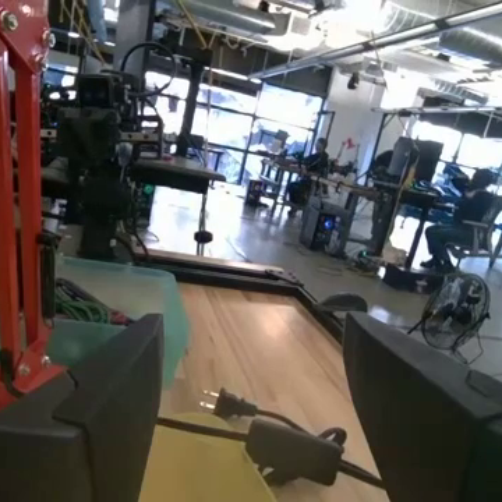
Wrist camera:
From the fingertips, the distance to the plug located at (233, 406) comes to 34.1 cm.
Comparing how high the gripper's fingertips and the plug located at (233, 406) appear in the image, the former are higher.
